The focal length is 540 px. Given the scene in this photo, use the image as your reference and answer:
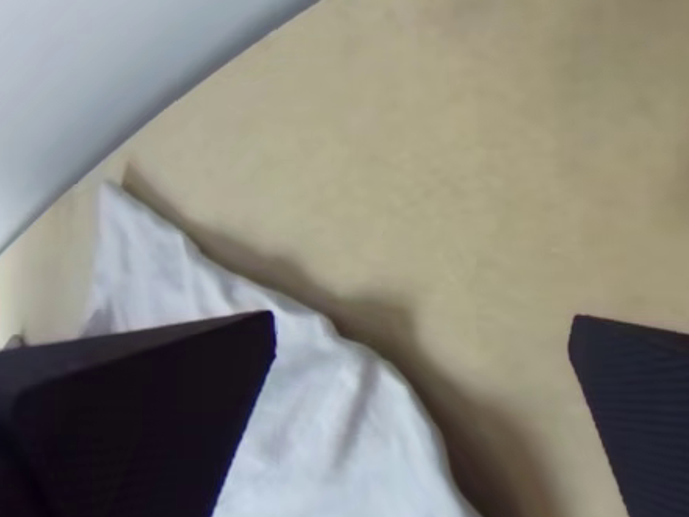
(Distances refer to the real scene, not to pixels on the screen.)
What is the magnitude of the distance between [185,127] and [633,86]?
0.202 meters

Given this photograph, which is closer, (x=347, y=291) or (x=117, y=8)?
(x=347, y=291)

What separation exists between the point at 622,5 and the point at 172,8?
19.6 centimetres

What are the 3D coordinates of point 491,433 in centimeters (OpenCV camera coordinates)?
(4.3, 5.4, 15.3)

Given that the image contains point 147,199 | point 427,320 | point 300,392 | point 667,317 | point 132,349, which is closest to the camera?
point 132,349

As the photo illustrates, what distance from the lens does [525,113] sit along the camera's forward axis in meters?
0.149

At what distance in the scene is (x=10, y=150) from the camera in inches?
12.10

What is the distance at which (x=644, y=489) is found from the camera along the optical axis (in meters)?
0.077

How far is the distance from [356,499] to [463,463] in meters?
0.044

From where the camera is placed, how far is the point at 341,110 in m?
0.192

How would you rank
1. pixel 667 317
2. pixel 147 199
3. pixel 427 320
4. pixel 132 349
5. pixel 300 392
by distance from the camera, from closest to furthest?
pixel 132 349 → pixel 667 317 → pixel 427 320 → pixel 300 392 → pixel 147 199

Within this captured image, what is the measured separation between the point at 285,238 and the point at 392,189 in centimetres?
5.1

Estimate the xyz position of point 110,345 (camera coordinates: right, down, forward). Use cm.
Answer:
(-3.3, 1.3, 7.0)

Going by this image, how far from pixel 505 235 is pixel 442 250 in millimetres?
21

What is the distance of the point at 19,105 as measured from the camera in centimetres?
26.5

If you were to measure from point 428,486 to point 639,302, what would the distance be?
0.083 metres

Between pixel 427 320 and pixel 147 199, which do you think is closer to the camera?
pixel 427 320

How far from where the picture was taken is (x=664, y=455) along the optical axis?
70 millimetres

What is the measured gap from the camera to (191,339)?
8.3 centimetres

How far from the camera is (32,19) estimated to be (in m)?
0.203

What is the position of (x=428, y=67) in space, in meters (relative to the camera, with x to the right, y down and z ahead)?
(0.027, -0.064, 0.170)

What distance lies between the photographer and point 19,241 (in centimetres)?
39.8

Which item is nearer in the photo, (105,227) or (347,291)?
(347,291)
